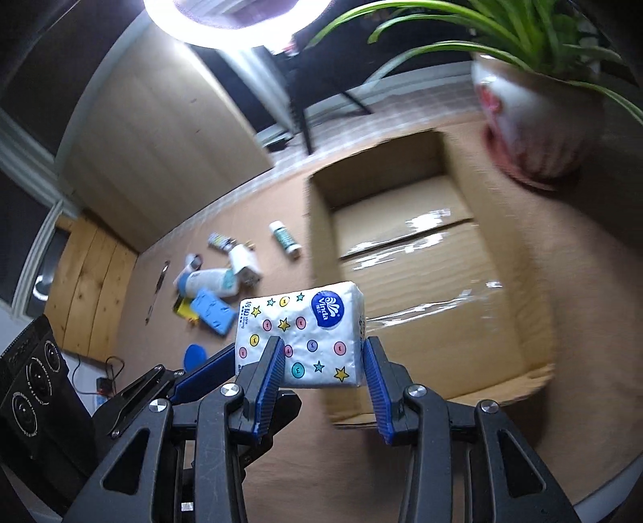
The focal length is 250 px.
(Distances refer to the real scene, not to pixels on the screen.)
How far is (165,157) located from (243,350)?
19.32 inches

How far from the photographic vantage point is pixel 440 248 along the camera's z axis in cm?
22.8

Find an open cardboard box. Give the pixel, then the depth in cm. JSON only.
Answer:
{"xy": [474, 169], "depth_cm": 18.2}

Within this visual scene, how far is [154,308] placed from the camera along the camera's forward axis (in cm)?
45.9

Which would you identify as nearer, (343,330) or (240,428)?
(240,428)

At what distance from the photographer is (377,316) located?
23.2 centimetres

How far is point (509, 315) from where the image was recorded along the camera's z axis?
0.556 ft

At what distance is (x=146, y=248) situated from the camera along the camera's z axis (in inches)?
24.69

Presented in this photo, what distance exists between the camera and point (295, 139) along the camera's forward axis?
459 mm

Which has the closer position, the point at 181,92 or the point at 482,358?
the point at 482,358

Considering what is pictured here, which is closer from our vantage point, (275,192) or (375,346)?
(375,346)

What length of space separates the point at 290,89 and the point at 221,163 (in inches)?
7.98

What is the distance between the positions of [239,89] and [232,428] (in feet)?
1.89

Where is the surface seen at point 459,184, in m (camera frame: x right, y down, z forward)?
(0.151, -0.104, 0.230)

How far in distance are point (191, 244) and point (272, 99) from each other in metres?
0.34

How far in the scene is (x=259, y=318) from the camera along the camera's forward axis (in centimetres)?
13.9

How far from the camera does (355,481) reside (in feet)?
0.57

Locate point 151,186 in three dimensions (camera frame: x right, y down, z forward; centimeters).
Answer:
(-40.6, -22.0, 45.5)
